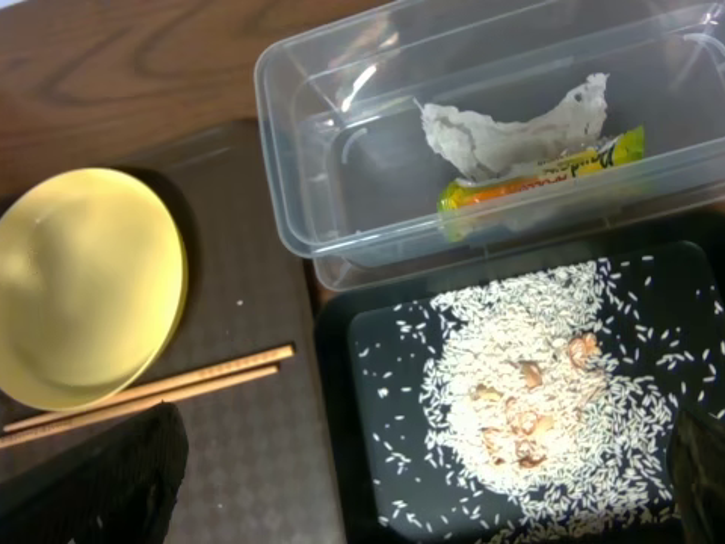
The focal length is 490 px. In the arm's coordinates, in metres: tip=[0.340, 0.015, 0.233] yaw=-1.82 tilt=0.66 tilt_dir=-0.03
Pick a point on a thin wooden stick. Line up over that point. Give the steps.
Thin wooden stick: at (278, 354)
Where the gripper would land: (482, 397)
Error right in the image ≈ -0.146 m
Error up in the image ≈ 0.029 m
Image right, in the arm's axes = (cos(yaw), sin(yaw)) = (cos(-1.82), sin(-1.82)) = (-0.247, -0.969)
Image up, in the arm's axes = (-sin(yaw), cos(yaw)) = (0.969, -0.247)
Move = error right × image right + error up × image up = -0.146 × (-0.247, -0.969) + 0.029 × (0.969, -0.247) = (0.064, 0.134) m
New position = tip + move = (0.340, 0.015) + (0.064, 0.134) = (0.404, 0.149) m
Length of the move = √(0.064² + 0.134²) = 0.148 m
Already lined up (within 0.02 m)? 0.148 ≥ 0.02, so no
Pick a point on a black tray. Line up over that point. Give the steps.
Black tray: at (718, 239)
Where the gripper would land: (482, 397)
Error right in the image ≈ 0.151 m
Error up in the image ≈ 0.099 m
Image right, in the arm's axes = (cos(yaw), sin(yaw)) = (cos(-1.82), sin(-1.82)) = (-0.247, -0.969)
Image up, in the arm's axes = (-sin(yaw), cos(yaw)) = (0.969, -0.247)
Move = error right × image right + error up × image up = 0.151 × (-0.247, -0.969) + 0.099 × (0.969, -0.247) = (0.059, -0.171) m
New position = tip + move = (0.340, 0.015) + (0.059, -0.171) = (0.399, -0.156) m
Length of the move = √(0.059² + (-0.171)²) = 0.181 m
Already lined up (within 0.02 m)? 0.181 ≥ 0.02, so no
